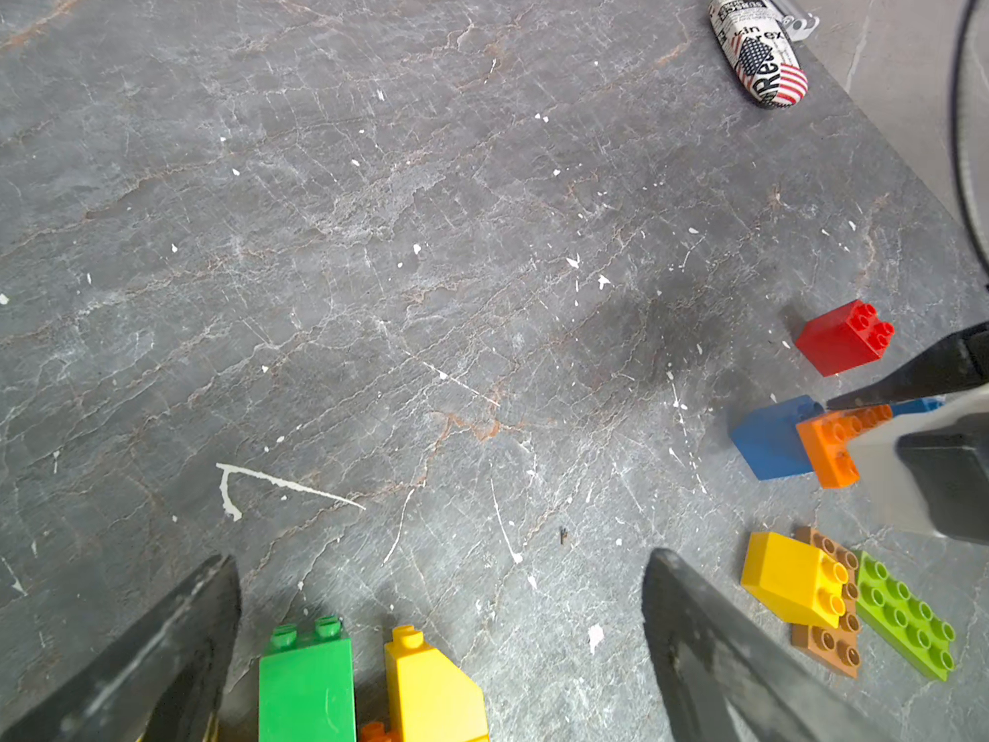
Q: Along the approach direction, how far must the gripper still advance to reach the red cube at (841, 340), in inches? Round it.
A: Estimated 8 in.
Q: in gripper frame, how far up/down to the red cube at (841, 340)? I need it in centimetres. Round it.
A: It's 6 cm down.
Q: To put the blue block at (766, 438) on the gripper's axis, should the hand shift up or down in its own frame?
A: It's down.
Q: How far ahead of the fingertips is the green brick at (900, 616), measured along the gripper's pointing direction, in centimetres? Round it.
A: Estimated 10 cm.
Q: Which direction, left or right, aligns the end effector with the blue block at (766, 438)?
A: Right, as far as I can tell.
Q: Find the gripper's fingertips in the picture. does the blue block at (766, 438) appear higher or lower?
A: The blue block at (766, 438) is higher in the picture.
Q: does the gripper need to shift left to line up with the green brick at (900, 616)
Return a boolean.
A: false
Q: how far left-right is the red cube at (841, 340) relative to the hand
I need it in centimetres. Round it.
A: About 28 cm to the right.
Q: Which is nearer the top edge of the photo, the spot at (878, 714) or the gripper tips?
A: The gripper tips are closer to the top edge than the spot at (878, 714).
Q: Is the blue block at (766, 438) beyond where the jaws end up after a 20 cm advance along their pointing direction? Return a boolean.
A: false
